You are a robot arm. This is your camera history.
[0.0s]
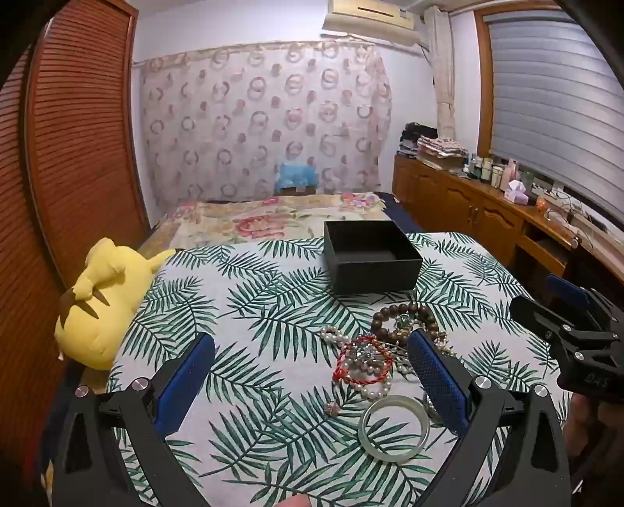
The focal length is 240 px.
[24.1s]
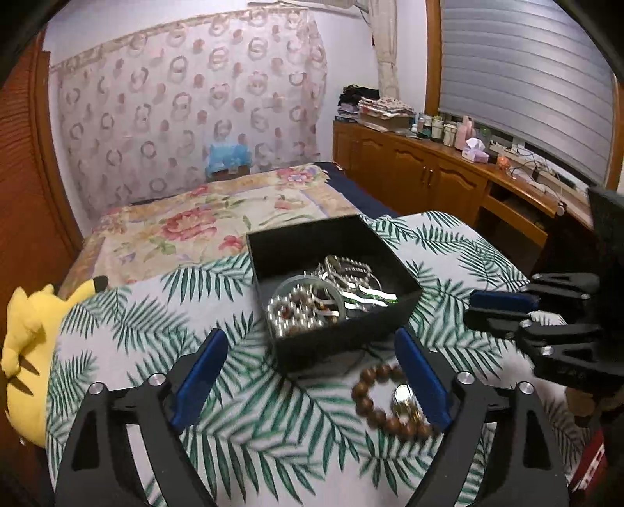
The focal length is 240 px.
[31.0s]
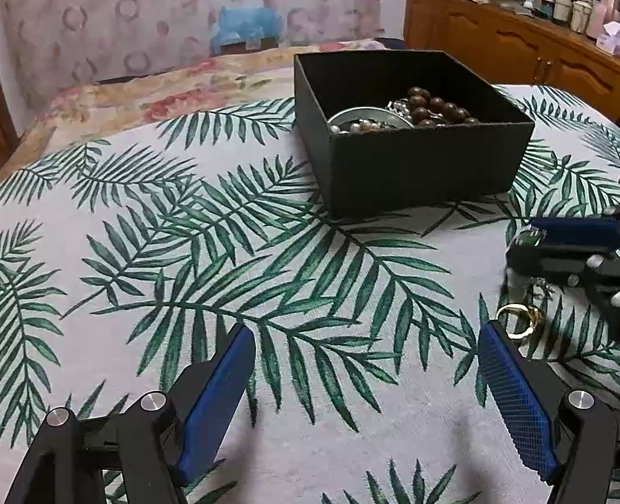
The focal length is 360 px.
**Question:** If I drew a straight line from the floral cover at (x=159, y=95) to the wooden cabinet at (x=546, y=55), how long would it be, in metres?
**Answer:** 1.44m

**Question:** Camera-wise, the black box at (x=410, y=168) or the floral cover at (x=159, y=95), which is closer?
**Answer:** the black box

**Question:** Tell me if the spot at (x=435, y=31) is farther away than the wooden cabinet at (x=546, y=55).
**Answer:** yes

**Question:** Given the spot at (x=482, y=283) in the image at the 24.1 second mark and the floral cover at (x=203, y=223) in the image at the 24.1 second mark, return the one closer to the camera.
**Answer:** the spot at (x=482, y=283) in the image at the 24.1 second mark

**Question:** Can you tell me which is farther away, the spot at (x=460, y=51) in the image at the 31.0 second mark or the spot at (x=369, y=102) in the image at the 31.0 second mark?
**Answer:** the spot at (x=460, y=51) in the image at the 31.0 second mark

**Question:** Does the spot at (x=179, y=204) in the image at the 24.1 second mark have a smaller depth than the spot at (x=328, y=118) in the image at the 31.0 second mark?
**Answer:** no

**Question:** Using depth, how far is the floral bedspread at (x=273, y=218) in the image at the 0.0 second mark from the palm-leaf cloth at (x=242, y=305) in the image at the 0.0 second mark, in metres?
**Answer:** 1.01m

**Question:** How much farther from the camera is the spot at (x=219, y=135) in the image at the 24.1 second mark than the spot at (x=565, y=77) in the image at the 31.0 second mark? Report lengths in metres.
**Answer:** 0.64m

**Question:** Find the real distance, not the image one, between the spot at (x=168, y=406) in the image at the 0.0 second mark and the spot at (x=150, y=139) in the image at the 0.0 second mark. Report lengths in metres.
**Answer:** 2.42m

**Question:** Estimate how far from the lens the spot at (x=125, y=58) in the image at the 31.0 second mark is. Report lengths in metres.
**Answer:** 1.61m

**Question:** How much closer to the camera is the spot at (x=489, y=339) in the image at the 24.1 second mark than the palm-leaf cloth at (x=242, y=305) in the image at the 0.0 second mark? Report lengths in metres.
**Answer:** 0.12m

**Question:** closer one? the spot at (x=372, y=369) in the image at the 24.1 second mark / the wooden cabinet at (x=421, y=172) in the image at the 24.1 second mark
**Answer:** the spot at (x=372, y=369) in the image at the 24.1 second mark

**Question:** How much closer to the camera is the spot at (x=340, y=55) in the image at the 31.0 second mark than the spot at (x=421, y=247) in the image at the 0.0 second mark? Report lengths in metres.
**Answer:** 0.20m

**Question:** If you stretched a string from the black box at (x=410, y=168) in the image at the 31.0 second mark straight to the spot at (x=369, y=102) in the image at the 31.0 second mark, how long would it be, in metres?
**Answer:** 0.12m

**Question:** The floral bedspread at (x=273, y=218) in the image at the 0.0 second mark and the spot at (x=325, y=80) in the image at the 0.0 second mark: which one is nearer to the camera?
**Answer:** the floral bedspread at (x=273, y=218) in the image at the 0.0 second mark

